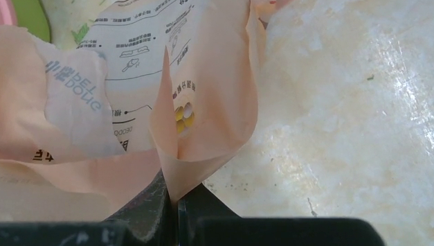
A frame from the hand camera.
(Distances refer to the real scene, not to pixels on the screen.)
distance from the spot at pixel (296, 132) to the spot at pixel (361, 69) is roughly 83 millimeters
Between the spot at pixel (313, 26) and the spot at pixel (410, 9), the distance is 77 millimeters.
Depth comparison of the spot at pixel (366, 193) and the spot at pixel (188, 212): the farther is the spot at pixel (366, 193).
The spot at pixel (361, 69) lies at roughly 290 millimeters from the camera.
The z-distance from the camera to the spot at pixel (390, 129) is 291 millimeters.
Straight-line distance, the spot at pixel (390, 129) to the spot at pixel (366, 193): 66 millimeters.
The spot at pixel (410, 9) has a depth from the camera of 271 millimeters.
